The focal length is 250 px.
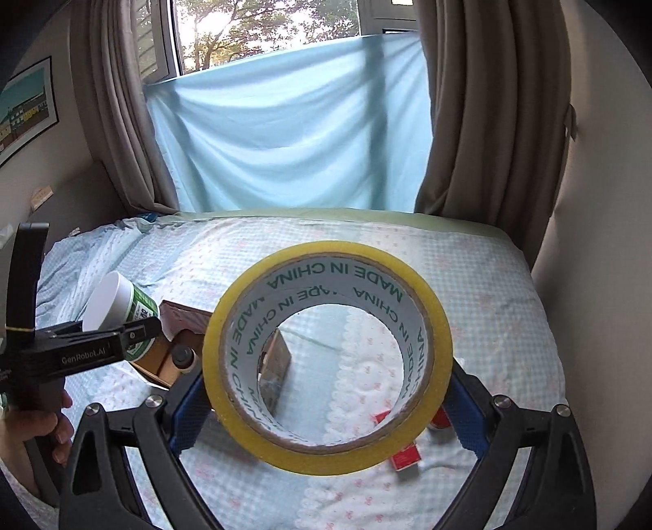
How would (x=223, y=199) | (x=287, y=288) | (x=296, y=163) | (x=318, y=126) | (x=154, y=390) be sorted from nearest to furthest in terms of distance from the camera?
(x=287, y=288)
(x=154, y=390)
(x=318, y=126)
(x=296, y=163)
(x=223, y=199)

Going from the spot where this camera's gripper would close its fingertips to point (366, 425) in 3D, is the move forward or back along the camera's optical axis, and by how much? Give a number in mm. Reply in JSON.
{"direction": "forward", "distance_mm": 241}

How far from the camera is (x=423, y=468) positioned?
296mm

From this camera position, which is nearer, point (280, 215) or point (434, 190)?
point (434, 190)

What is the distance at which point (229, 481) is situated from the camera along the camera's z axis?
0.30 m

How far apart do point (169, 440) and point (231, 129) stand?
1.15m

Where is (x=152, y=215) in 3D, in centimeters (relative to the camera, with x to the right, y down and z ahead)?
(-87.8, -32.1, 100.8)

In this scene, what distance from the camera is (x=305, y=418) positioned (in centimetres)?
39.3

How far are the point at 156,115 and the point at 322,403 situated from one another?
1.41 meters

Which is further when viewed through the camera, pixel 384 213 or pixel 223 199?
pixel 223 199

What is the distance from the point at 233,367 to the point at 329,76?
0.96 m

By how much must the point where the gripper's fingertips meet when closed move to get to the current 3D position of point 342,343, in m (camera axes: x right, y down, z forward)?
(0.032, 0.092, 0.360)

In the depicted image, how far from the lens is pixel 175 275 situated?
27.33 inches

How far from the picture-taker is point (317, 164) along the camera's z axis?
95.1 centimetres

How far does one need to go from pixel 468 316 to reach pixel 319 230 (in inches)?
19.11

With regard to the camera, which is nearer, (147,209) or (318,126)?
(318,126)

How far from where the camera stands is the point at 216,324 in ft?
0.30

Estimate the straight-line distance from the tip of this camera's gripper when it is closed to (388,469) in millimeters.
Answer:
337

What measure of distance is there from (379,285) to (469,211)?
0.81 m

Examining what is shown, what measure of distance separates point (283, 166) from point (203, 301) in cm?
67.3

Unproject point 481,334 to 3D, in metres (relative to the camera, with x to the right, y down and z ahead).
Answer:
(0.325, 0.116, 0.446)

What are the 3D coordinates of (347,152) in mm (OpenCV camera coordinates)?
(81, -494, 885)

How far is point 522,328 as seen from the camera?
17.07 inches

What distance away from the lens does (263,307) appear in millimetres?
109

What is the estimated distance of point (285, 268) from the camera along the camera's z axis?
0.11 metres

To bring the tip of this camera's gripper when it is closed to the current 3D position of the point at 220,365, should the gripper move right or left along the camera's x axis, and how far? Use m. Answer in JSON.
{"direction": "left", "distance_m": 0.040}

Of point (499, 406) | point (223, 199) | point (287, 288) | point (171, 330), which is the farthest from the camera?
point (223, 199)
